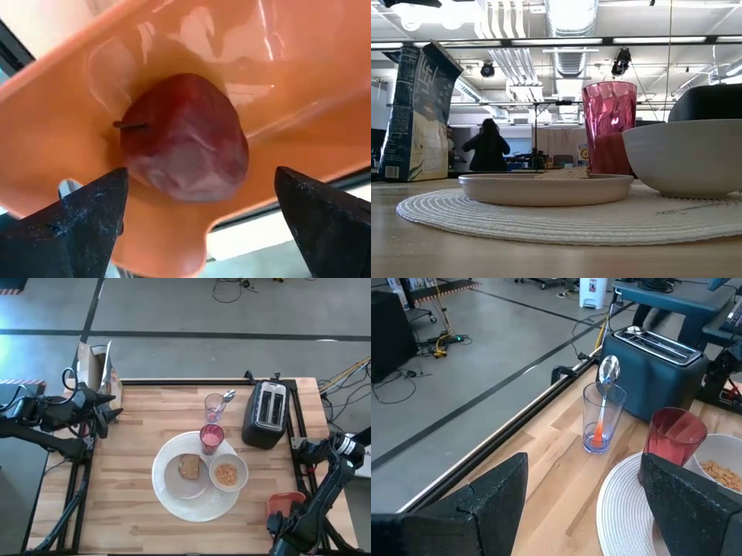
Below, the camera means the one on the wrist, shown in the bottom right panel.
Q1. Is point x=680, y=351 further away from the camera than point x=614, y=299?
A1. No

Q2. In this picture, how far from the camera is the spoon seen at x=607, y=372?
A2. Roughly 52 cm

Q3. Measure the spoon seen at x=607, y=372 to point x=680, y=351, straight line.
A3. Roughly 19 cm

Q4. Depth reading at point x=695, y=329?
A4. Roughly 97 cm

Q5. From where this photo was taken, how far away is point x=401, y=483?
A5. Roughly 144 cm

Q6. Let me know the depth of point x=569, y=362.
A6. Roughly 247 cm

